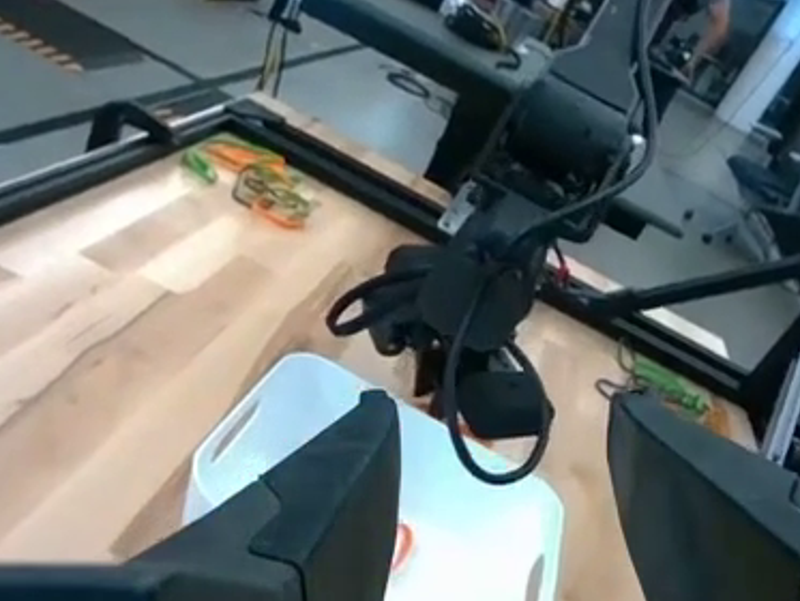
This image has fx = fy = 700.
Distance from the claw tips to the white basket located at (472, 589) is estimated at 37cm.
